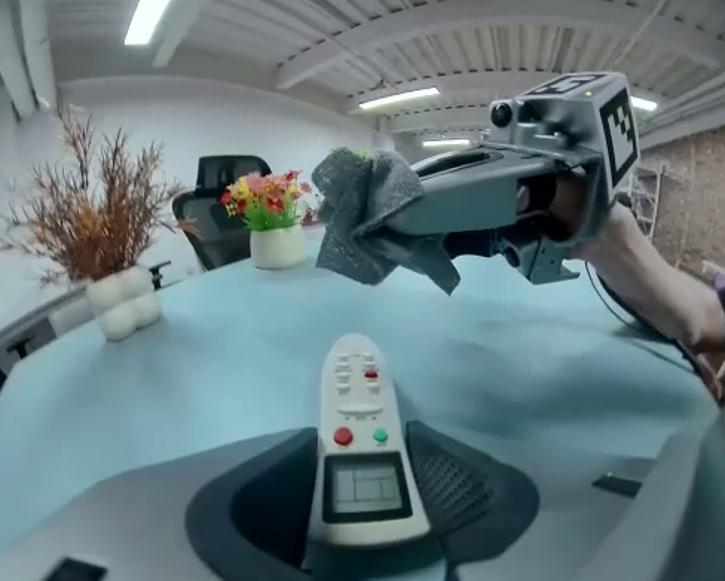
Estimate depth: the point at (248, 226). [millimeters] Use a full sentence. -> The range from the camera to the point at (248, 226) is 434 mm.
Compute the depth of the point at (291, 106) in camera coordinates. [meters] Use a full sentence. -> From the lens, the point at (291, 106) is about 3.078 m away.
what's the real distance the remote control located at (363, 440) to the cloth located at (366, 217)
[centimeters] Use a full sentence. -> The actual distance between the remote control located at (363, 440) and the cloth located at (366, 217) is close to 11.2 cm.
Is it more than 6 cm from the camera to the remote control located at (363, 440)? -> yes
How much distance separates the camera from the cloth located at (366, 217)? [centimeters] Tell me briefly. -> The cloth located at (366, 217) sits 11.0 cm from the camera.
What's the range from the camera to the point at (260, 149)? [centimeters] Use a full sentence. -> From the viewpoint of this photo, the point at (260, 149) is 287.3 cm away.
